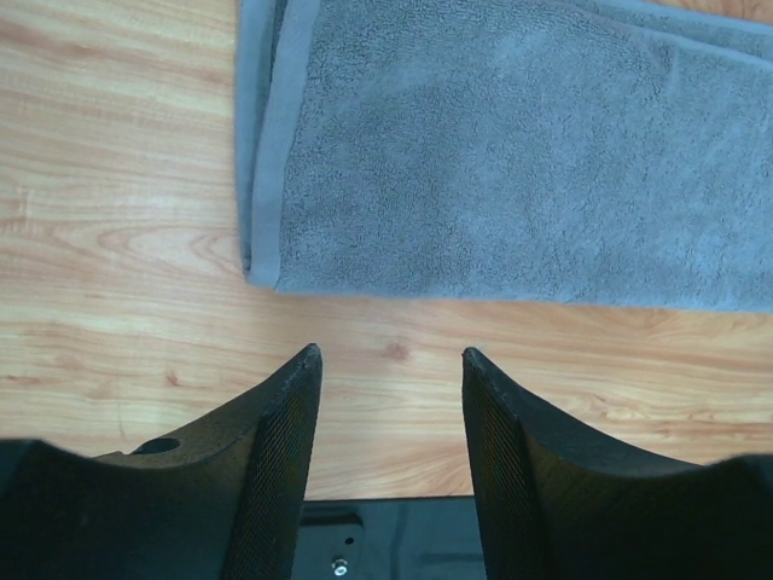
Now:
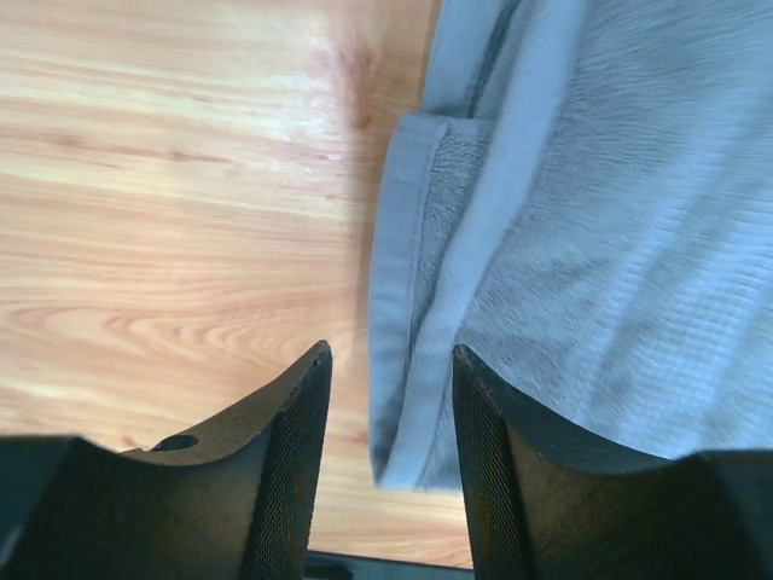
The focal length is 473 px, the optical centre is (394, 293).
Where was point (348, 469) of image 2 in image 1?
[372, 388]
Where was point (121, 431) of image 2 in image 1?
[167, 368]
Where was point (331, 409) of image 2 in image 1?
[366, 323]
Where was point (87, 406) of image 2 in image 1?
[140, 340]
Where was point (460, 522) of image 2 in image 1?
[455, 438]
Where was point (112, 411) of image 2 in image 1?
[166, 343]
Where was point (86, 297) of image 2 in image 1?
[180, 218]
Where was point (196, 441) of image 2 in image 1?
on the gripper
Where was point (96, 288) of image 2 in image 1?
[192, 208]
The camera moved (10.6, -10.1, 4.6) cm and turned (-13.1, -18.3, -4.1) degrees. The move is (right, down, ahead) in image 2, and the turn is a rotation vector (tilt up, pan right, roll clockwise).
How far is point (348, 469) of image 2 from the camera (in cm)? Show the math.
In image 1: (372, 388)
Lens distortion: small
With the camera's turn undone = (372, 388) rotated by (13.1, 18.3, 4.1) degrees = (523, 283)
Parallax in y = 283 - 469 = -186 px
Pixels from centre = 283 - 293 = -10 px
Depth = (focal length × move down - pixels from centre × move ahead) / parallax = (473 × (-10.1) - (-10) × 4.6) / (-186) = (-4777.3 - (-46)) / (-186) = -4731.3 / (-186) = 25.4 cm
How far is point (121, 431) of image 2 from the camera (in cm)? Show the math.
In image 1: (167, 368)
Lens distortion: small
With the camera's turn undone = (167, 368) rotated by (13.1, 18.3, 4.1) degrees = (334, 247)
Parallax in x = 334 - 121 = 213 px
Pixels from centre = 334 - 394 = -60 px
Depth = (focal length × move right - pixels from centre × move ahead) / parallax = (473 × 10.6 - (-60) × 4.6) / 213 = (5013.8 - (-276)) / 213 = 5289.8 / 213 = 24.8 cm
